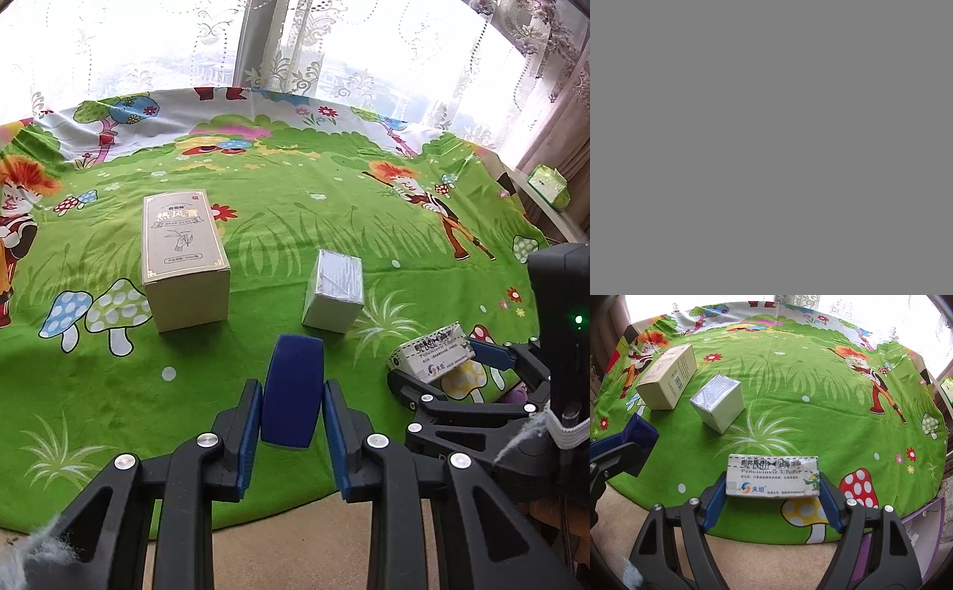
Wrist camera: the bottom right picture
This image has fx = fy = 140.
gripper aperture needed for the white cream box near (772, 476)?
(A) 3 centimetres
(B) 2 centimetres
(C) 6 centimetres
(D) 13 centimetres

(A)

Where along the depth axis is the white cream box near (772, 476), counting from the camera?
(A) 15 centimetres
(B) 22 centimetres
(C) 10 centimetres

(C)

